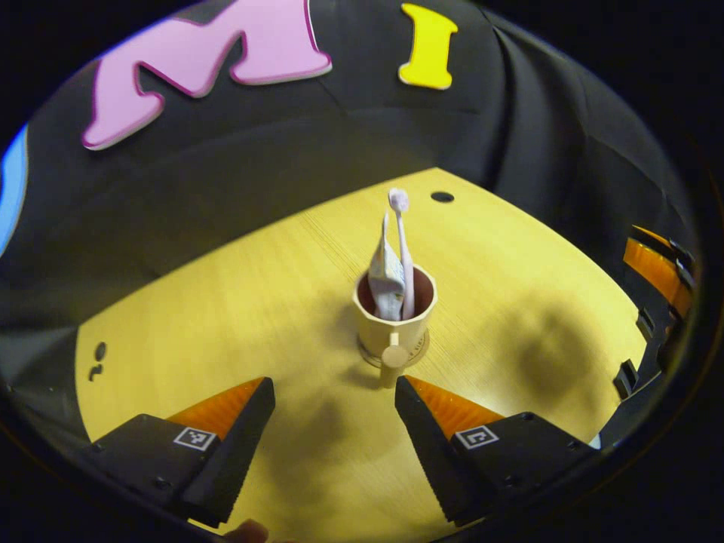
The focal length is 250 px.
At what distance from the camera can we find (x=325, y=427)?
0.215m

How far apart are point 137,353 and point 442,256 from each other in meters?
0.568

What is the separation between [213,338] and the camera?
29.3 cm

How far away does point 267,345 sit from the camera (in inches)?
11.40

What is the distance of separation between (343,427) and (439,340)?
169 mm

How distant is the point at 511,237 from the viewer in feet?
1.398

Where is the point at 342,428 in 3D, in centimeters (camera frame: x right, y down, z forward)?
(-1.6, 19.8, 21.5)

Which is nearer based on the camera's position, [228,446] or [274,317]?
[228,446]

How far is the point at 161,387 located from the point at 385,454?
0.330m

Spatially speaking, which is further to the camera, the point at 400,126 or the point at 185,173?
the point at 400,126

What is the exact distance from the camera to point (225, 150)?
26.6cm

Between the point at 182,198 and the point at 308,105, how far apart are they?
252mm

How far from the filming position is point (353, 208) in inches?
19.47

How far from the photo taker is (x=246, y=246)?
0.426 m

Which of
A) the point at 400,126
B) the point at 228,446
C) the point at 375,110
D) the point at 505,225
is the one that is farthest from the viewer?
the point at 505,225

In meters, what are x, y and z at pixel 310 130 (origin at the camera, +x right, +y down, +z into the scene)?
(-0.074, -0.255, 0.317)

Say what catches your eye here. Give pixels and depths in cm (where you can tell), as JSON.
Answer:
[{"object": "lilac toothbrush", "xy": [403, 241]}, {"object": "white toothpaste tube", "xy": [385, 275]}, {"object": "beige cup", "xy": [394, 326], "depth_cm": 18.7}, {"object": "wooden desktop", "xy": [214, 317], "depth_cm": 31.8}, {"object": "round coaster", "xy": [419, 349], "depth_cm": 28.1}]

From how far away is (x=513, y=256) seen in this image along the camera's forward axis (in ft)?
1.290
